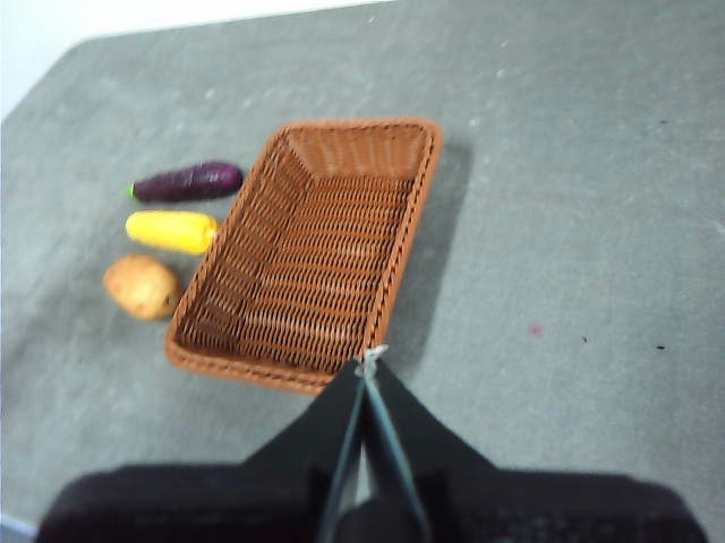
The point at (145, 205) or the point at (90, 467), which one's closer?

The point at (90, 467)

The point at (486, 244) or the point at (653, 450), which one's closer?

The point at (653, 450)

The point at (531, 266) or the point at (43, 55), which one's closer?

The point at (531, 266)

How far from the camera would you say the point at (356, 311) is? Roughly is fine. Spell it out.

Forty-six centimetres

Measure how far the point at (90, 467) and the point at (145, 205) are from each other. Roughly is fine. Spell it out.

Thirty-two centimetres

